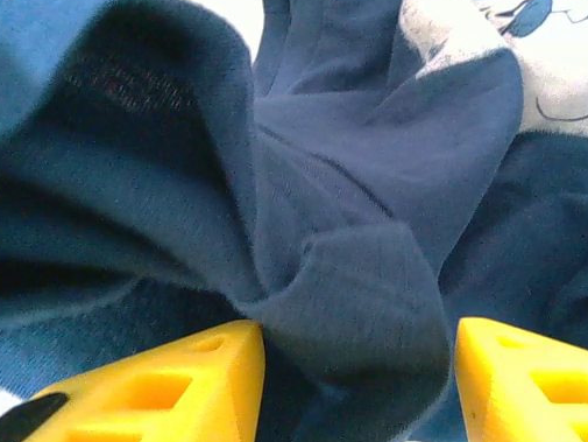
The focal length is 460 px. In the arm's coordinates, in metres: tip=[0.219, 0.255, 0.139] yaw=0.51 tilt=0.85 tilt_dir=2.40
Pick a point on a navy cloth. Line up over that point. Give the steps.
Navy cloth: at (127, 181)
Going straight down, the gripper lands at: (358, 343)
Gap right in the picture ≈ -0.022 m
Gap up in the picture ≈ 0.024 m
Picture right, in the arm's axes = (cos(yaw), sin(yaw)) = (cos(0.51), sin(0.51)) = (0.873, 0.488)
Picture up, in the arm's axes = (-sin(yaw), cos(yaw)) = (-0.488, 0.873)
Move = gap right × picture right + gap up × picture up = -0.022 × (0.873, 0.488) + 0.024 × (-0.488, 0.873) = (-0.031, 0.010) m
Target = tip + move = (0.219, 0.255) + (-0.031, 0.010) = (0.188, 0.265) m
Length of the move = √((-0.031)² + 0.010²) = 0.033 m
Lined up before moving (within 0.02 m)? 0.033 ≥ 0.02, so no
